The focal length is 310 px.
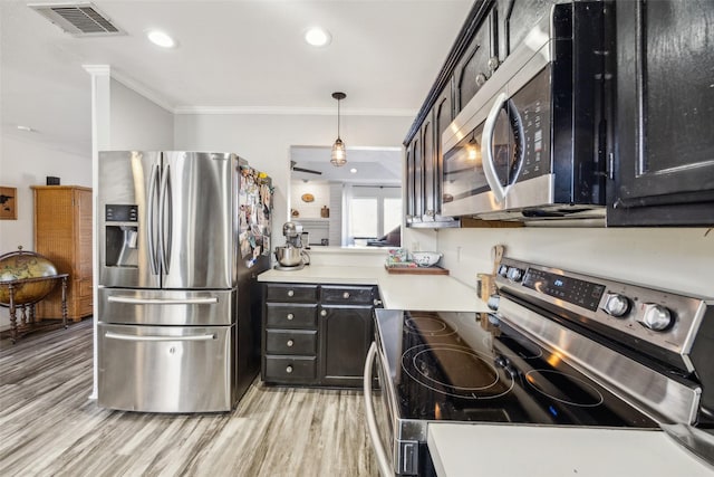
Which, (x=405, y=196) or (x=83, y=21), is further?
(x=405, y=196)

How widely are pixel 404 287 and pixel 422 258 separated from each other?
2.60 ft

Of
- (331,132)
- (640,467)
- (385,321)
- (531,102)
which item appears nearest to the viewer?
(640,467)

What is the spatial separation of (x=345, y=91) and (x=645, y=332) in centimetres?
245

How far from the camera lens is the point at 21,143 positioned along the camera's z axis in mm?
3957

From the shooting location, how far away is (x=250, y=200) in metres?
2.37

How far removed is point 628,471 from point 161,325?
2.34 metres

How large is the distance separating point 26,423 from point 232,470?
1.52 metres

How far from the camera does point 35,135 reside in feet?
12.7

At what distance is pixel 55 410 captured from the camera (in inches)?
85.0

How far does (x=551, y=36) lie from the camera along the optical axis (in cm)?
63

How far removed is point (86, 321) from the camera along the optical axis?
421 cm

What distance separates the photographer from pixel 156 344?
6.77 feet

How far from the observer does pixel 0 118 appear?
3.27m

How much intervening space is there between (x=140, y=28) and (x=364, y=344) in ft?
8.05

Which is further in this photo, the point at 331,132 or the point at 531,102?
the point at 331,132

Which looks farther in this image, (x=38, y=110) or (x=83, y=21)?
(x=38, y=110)

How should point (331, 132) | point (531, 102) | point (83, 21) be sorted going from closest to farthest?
point (531, 102) < point (83, 21) < point (331, 132)

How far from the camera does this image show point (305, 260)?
2922mm

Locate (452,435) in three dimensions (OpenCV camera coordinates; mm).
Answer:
(183, 378, 602)

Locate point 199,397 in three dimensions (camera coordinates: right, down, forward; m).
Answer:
(-1.05, 1.05, 2.08)

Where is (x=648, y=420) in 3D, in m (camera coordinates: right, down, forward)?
(0.60, 0.38, 0.65)

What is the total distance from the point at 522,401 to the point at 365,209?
673 cm
